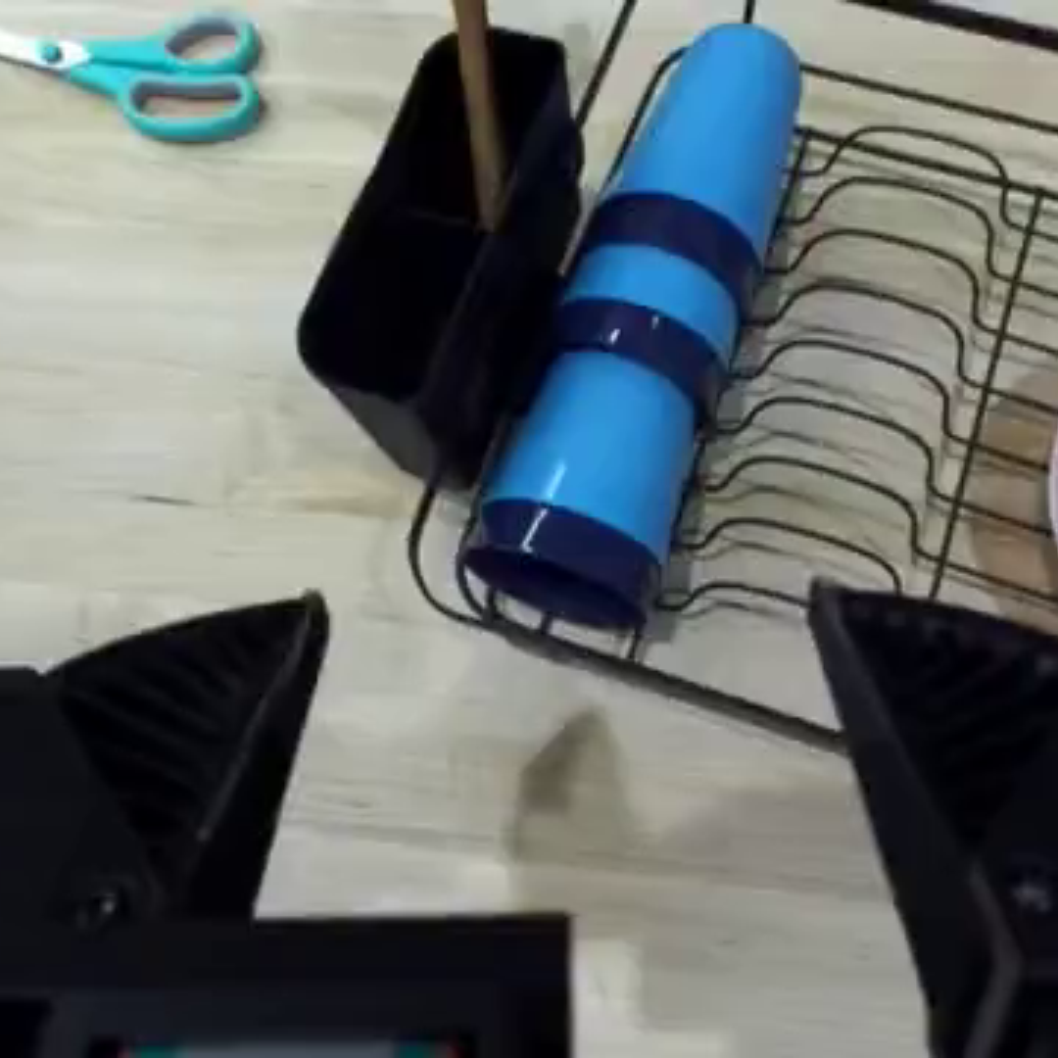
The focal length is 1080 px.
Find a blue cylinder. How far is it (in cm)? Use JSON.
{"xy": [577, 524], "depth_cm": 38.1}
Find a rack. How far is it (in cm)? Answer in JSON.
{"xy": [983, 251], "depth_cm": 50.6}
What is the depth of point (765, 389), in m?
0.491
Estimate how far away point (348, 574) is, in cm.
48.1
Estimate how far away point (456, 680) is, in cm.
46.4
